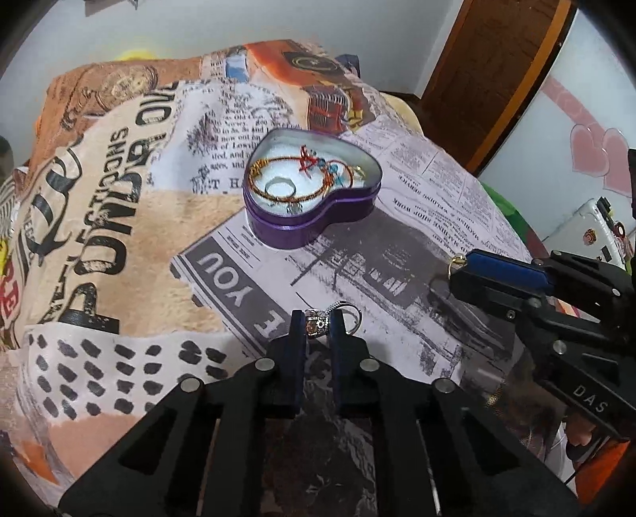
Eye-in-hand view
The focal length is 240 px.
| estimated depth of the purple heart-shaped tin | 14.2 centimetres |
| breadth of the purple heart-shaped tin | 9.4 centimetres |
| point-to-point distance the newsprint-patterned blanket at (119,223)–the stone at (318,324) | 14.4 centimetres |
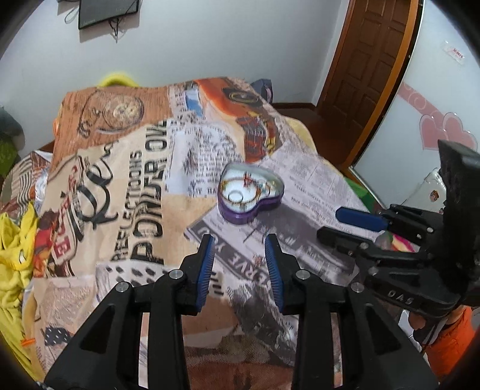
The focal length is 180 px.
| estimated depth of the heart-shaped tin | 26.4 centimetres |
| breadth of the heart-shaped tin | 9.1 centimetres |
| point-to-point distance the printed blanket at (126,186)–the heart-shaped tin at (251,195) | 19.8 centimetres |
